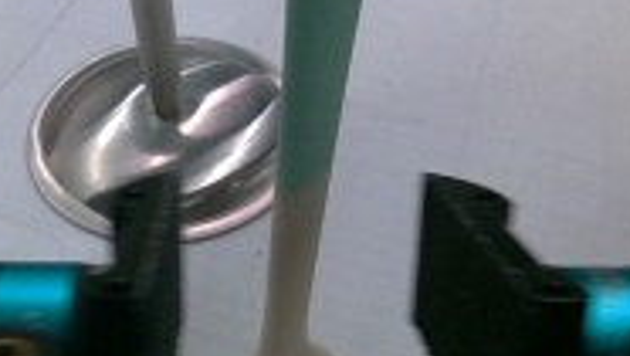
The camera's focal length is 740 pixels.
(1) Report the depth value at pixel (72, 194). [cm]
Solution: Approximately 35.1 cm.
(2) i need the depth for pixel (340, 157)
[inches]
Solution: Approximately 15.1 in.
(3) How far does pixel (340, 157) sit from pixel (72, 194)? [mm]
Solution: Approximately 136 mm.
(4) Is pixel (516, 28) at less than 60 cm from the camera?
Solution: Yep.
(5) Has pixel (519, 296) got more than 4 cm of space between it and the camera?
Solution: Yep.
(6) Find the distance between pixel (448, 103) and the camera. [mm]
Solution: Approximately 415 mm.
